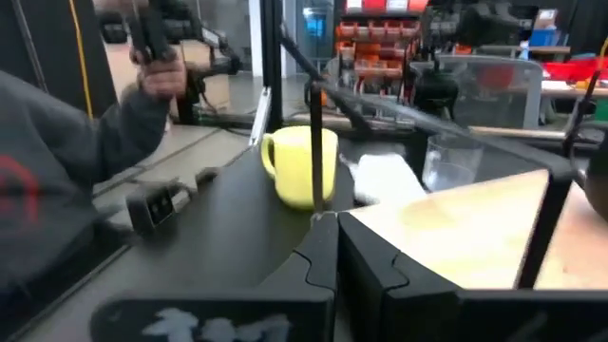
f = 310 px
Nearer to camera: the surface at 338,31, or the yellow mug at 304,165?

yellow mug at 304,165

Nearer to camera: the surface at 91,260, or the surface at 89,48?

surface at 91,260

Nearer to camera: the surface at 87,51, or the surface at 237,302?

surface at 237,302

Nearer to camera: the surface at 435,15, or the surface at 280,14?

surface at 435,15

